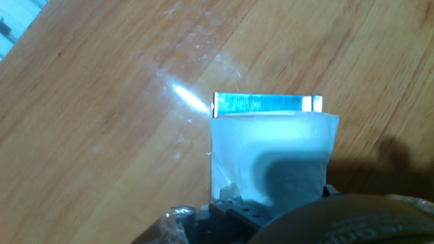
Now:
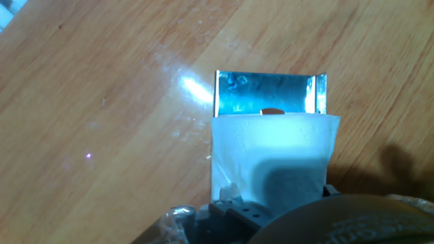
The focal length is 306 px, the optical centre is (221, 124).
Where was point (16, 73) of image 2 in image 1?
[18, 101]
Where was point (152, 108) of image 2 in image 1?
[153, 132]
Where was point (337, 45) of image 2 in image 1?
[332, 65]
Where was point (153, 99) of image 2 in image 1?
[153, 123]
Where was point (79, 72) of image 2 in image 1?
[79, 98]
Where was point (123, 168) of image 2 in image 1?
[126, 191]
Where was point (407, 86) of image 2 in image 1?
[402, 104]
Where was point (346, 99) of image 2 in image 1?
[342, 118]
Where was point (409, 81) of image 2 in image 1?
[403, 99]
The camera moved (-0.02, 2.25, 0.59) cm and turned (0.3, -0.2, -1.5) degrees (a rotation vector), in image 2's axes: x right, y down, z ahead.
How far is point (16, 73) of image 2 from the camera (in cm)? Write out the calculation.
Match in image 1: (18, 101)
Lens distortion: small
With the camera's turn undone = (18, 101) rotated by (-0.3, 0.2, 1.5) degrees = (20, 97)
Disparity in y = 97 - 73 = 24 px
Pixels from centre = 97 - 124 = -27 px
Depth = (focal length * move down - pixels from centre * move ahead) / disparity = (306 * 2.25 - (-27) * 0.59) / 24 = (688.5 - (-15.93)) / 24 = 704.43 / 24 = 29.4 cm
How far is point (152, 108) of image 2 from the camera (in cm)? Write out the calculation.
Match in image 1: (153, 132)
Lens distortion: small
With the camera's turn undone = (153, 132) rotated by (-0.3, 0.2, 1.5) degrees = (154, 132)
Disparity in y = 132 - 108 = 24 px
Pixels from centre = 132 - 124 = 8 px
Depth = (focal length * move down - pixels from centre * move ahead) / disparity = (306 * 2.25 - 8 * 0.59) / 24 = (688.5 - 4.72) / 24 = 683.78 / 24 = 28.5 cm
